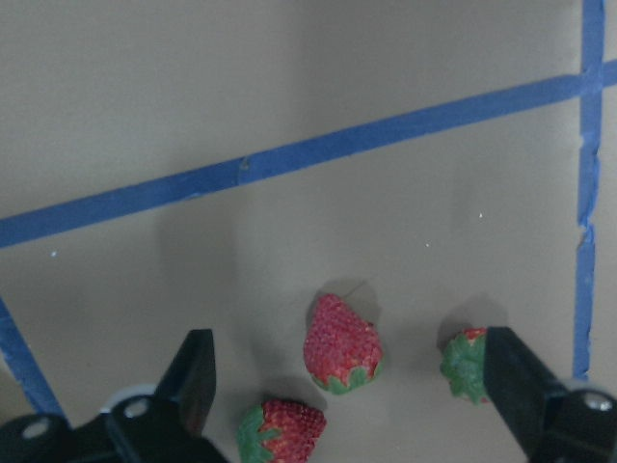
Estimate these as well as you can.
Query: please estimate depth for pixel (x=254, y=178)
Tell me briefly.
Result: It's 160 millimeters away.
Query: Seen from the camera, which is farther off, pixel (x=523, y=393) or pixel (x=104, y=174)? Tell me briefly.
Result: Looks like pixel (x=104, y=174).
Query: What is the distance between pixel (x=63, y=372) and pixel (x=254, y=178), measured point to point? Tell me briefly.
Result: Roughly 105 millimeters in a straight line.
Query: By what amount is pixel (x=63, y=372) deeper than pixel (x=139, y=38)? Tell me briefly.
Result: I'd say 35 millimeters.
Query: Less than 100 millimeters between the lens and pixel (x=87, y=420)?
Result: No
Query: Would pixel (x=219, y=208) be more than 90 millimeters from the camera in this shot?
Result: Yes
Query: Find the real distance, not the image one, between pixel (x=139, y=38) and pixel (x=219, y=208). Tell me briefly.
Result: My estimate is 60 millimeters.
